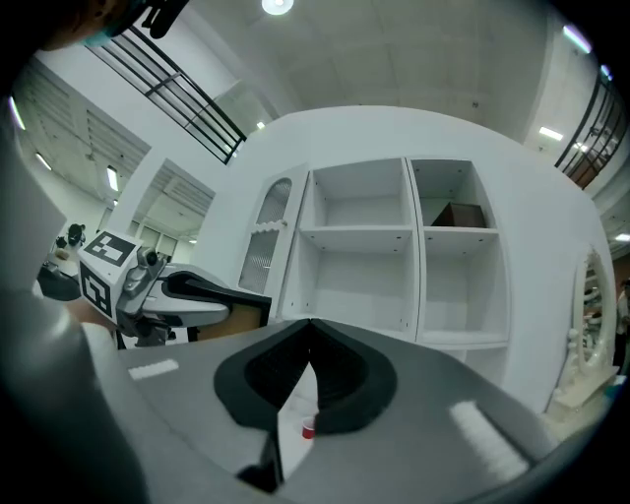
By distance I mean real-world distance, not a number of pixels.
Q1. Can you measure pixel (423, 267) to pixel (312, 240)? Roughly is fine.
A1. 0.44 m

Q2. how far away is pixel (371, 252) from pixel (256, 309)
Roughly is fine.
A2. 0.59 m

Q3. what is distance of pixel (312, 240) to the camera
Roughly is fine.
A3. 0.65 m

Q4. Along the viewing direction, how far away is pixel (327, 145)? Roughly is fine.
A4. 1.09 m

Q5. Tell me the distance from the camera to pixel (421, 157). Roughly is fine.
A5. 0.46 m

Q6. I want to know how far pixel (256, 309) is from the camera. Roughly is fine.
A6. 0.17 m

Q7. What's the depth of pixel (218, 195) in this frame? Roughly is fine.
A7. 1.67 m

